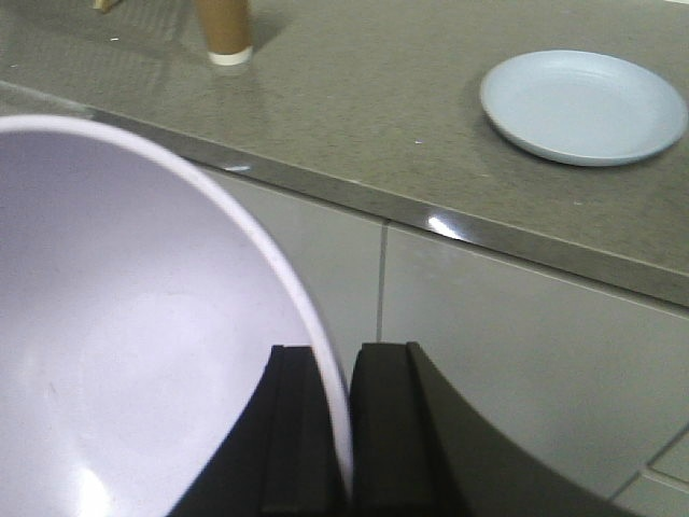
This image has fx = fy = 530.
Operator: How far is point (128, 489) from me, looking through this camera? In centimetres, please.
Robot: roughly 16.2 centimetres
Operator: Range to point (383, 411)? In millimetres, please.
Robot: roughly 92 millimetres
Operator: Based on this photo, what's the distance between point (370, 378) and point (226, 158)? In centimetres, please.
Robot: roughly 58.0 centimetres
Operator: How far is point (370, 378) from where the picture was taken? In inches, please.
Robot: roughly 4.0 inches
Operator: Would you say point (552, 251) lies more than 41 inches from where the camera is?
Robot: no
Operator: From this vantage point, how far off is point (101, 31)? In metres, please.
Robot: roughly 0.860 metres
